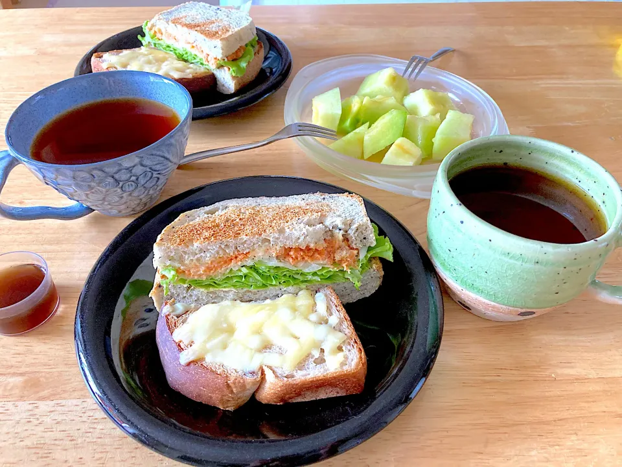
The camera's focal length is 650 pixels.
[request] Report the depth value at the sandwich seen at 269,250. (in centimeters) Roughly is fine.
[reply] 36 centimetres
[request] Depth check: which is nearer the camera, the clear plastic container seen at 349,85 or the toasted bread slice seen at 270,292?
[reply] the toasted bread slice
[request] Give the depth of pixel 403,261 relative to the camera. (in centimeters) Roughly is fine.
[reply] 37 centimetres
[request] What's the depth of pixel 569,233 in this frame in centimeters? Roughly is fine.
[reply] 34 centimetres
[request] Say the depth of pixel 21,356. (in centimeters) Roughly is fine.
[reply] 34 centimetres
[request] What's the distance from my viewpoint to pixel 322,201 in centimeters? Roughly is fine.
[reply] 39 centimetres
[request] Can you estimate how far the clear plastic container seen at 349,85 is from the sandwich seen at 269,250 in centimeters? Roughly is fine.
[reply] 22 centimetres
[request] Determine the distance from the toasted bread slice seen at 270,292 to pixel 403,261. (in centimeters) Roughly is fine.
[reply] 8 centimetres
